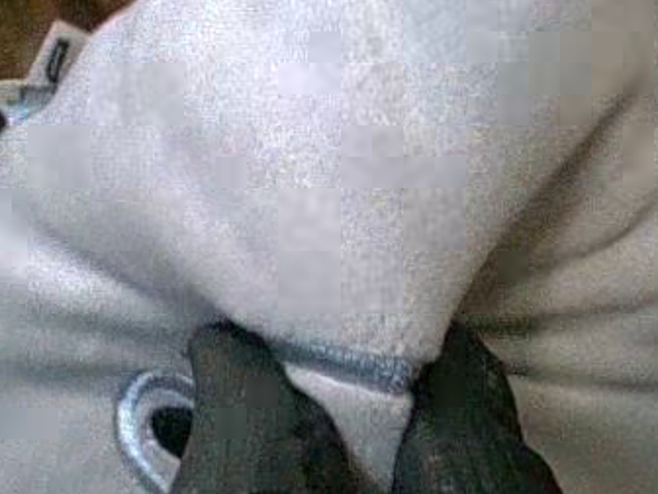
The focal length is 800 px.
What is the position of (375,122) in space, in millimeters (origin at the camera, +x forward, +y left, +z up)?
(78, -4, 12)

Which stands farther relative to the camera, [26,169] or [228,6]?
[26,169]

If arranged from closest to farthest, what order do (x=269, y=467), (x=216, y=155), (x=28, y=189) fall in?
1. (x=269, y=467)
2. (x=216, y=155)
3. (x=28, y=189)

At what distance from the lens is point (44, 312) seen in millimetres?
116

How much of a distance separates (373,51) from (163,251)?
3.4 centimetres

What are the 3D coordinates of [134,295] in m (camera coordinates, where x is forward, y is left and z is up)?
(0.106, 0.026, -0.007)

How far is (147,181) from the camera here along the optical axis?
0.095 meters

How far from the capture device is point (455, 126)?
7.6 cm

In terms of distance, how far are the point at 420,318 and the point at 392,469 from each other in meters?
0.014

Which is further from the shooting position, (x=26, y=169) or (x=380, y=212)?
(x=26, y=169)

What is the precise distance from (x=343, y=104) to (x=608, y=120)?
28 millimetres

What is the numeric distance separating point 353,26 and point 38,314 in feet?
0.217

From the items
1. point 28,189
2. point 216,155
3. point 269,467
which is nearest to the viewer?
point 269,467

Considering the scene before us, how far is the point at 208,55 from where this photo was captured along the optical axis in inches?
3.58

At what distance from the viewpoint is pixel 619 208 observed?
0.313 ft

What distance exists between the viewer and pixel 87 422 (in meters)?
0.115

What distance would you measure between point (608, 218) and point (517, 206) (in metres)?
0.021

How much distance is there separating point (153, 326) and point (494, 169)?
0.052 meters

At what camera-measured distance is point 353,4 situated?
0.272 feet

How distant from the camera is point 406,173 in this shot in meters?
0.076

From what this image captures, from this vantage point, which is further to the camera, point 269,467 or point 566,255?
point 566,255

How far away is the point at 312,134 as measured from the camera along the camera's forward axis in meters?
0.080

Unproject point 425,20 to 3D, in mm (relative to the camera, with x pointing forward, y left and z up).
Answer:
(79, -9, 22)
